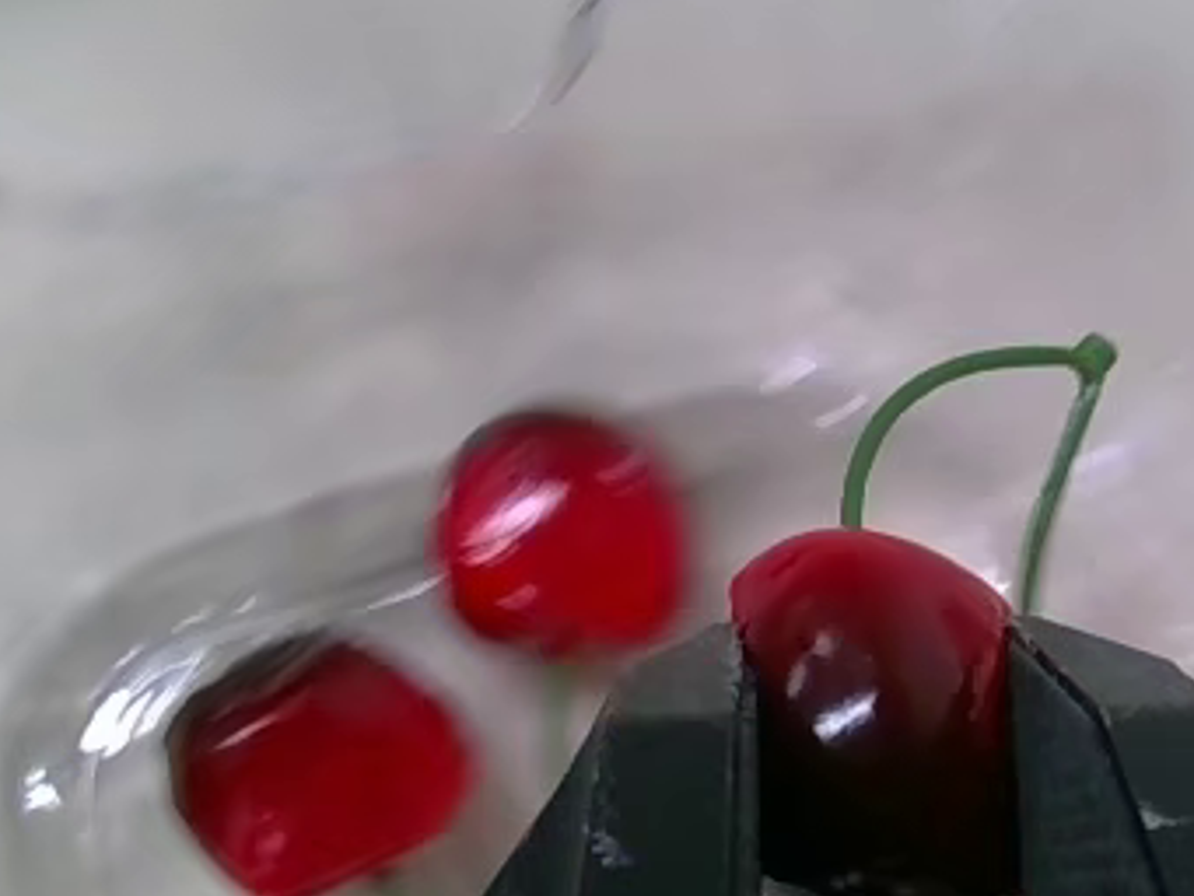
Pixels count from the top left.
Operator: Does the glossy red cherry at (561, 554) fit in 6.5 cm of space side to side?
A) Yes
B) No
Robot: A
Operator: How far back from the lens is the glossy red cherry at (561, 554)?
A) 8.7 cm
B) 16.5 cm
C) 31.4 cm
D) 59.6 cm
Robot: B
